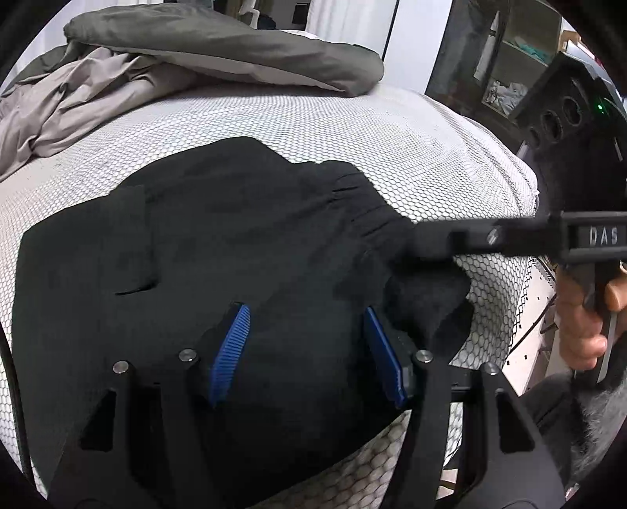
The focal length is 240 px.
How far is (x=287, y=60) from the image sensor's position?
44.9 centimetres

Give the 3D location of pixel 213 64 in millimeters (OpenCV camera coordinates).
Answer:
(-229, -476, 421)

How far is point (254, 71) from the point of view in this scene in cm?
46.4

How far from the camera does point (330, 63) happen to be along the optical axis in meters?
0.472

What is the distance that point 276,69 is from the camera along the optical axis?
1.537 feet

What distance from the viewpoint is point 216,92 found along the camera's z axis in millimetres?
506

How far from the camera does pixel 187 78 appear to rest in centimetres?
48.5

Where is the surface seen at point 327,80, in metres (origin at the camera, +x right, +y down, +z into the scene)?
(0.053, -0.465, 0.514)

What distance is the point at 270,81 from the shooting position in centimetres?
50.1

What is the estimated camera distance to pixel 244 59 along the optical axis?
16.83 inches

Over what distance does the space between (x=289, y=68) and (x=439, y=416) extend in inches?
26.48
